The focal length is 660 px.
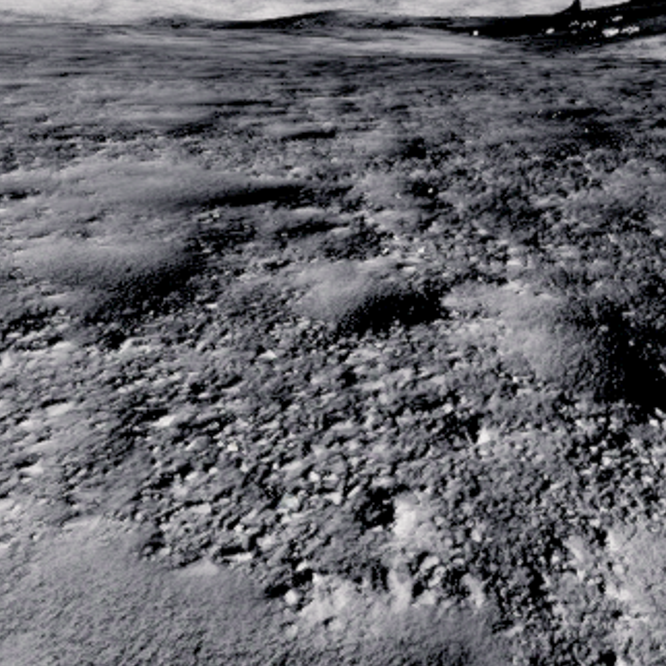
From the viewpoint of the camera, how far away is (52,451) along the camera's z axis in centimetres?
195

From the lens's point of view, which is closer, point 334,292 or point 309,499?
point 309,499

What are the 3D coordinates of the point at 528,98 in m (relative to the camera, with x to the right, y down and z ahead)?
(2.64, -3.17, 10.00)

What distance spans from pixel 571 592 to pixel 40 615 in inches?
52.1

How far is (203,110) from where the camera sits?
767cm

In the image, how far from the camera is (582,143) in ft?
23.4

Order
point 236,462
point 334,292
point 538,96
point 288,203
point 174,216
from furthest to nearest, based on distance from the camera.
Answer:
1. point 538,96
2. point 288,203
3. point 174,216
4. point 334,292
5. point 236,462

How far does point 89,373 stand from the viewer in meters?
2.39

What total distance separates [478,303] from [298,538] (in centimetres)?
195

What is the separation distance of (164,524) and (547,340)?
2.00 meters

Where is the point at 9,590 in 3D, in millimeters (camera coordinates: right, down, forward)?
(-779, 618, 1457)

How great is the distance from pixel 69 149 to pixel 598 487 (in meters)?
4.92

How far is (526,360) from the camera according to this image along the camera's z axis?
2872 mm

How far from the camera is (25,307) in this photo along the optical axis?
111 inches

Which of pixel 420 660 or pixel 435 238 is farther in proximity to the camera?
pixel 435 238

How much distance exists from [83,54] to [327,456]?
41.3 ft

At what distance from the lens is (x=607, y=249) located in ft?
14.1

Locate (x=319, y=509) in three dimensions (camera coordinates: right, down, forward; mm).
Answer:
(-42, 514, 1865)

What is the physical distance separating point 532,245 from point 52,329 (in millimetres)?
2927

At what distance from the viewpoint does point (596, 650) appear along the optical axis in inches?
60.8

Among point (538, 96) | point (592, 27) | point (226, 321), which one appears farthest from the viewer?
point (592, 27)

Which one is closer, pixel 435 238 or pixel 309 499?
pixel 309 499

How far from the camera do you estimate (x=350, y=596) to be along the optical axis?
5.21 ft
